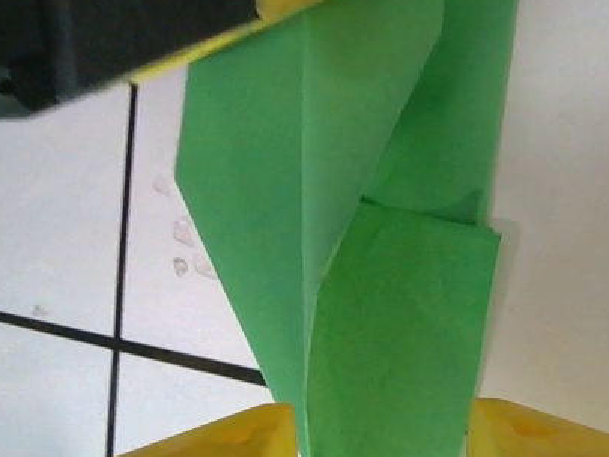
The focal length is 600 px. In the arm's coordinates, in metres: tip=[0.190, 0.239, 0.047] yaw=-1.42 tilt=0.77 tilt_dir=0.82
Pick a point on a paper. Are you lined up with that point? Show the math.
Paper: at (397, 329)
Going straight down, the gripper lands at: (472, 394)
Error right in the image ≈ -0.017 m
Error up in the image ≈ 0.014 m
Image right, in the arm's axes = (cos(yaw), sin(yaw)) = (cos(-1.42), sin(-1.42)) = (0.150, -0.989)
Image up, in the arm's axes = (-sin(yaw), cos(yaw)) = (0.989, 0.150)
Move = error right × image right + error up × image up = -0.017 × (0.150, -0.989) + 0.014 × (0.989, 0.150) = (0.011, 0.019) m
New position = tip + move = (0.190, 0.239) + (0.011, 0.019) = (0.201, 0.258) m
Length of the move = √(0.011² + 0.019²) = 0.022 m
Lined up (within 0.02 m)? 0.022 ≥ 0.02, so no
